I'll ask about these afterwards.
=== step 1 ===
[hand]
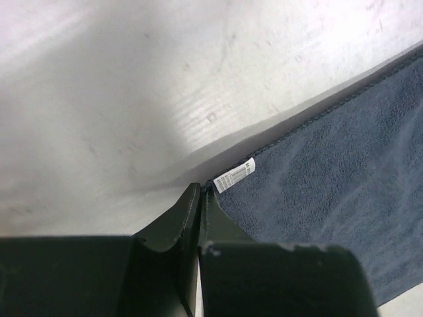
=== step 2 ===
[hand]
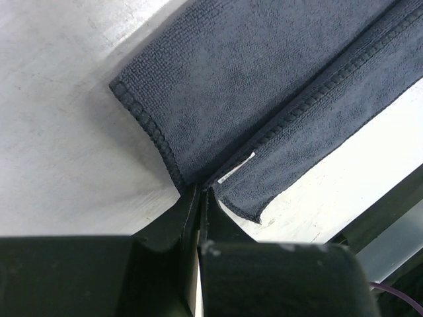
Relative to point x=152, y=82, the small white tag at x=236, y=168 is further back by 1.7 inches.
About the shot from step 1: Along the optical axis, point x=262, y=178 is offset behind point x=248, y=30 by 1.6 inches.
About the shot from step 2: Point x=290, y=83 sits 6.0 inches from the camera.
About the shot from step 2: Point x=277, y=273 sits 1.2 inches from the camera.
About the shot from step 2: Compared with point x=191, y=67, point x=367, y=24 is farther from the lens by 1.5 inches.
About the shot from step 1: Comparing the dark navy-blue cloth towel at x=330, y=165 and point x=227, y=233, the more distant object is the dark navy-blue cloth towel at x=330, y=165.
